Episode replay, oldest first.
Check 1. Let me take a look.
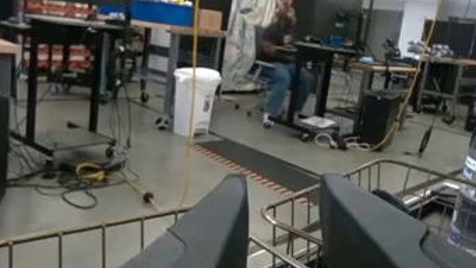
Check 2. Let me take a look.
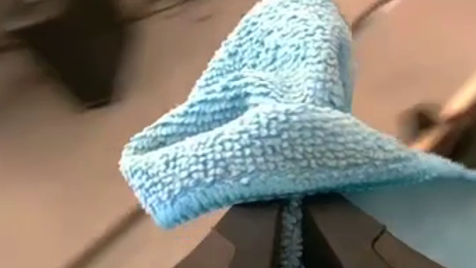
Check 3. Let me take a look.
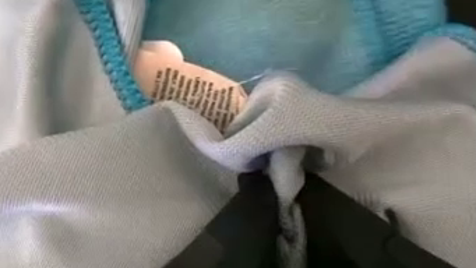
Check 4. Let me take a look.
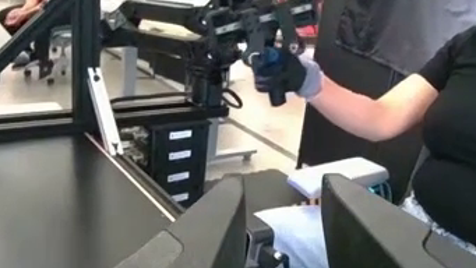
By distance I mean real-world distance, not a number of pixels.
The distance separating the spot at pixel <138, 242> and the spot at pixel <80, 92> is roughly 0.4 m.
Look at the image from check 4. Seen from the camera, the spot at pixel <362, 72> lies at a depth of 2.5 m.
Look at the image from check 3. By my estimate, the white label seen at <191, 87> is 0.1 m from the camera.
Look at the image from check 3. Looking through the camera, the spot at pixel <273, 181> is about 0.1 m away.
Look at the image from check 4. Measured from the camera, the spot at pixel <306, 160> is 2.9 m away.
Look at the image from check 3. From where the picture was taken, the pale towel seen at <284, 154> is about 0.1 m away.
